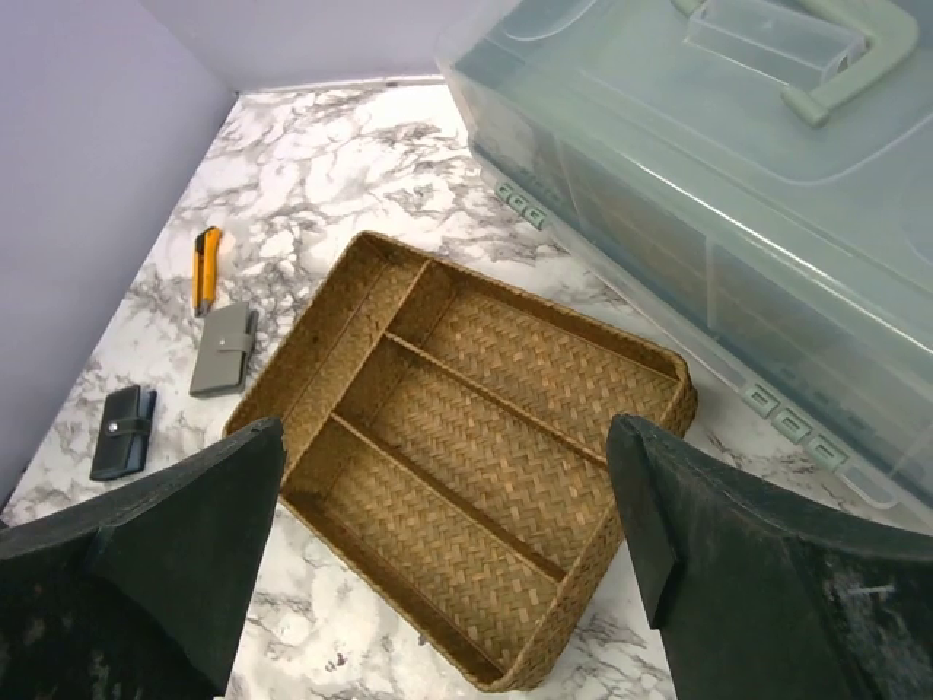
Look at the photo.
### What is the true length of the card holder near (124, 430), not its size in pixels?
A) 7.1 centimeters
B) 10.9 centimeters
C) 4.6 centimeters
B

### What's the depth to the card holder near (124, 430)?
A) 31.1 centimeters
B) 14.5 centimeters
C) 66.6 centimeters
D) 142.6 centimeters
C

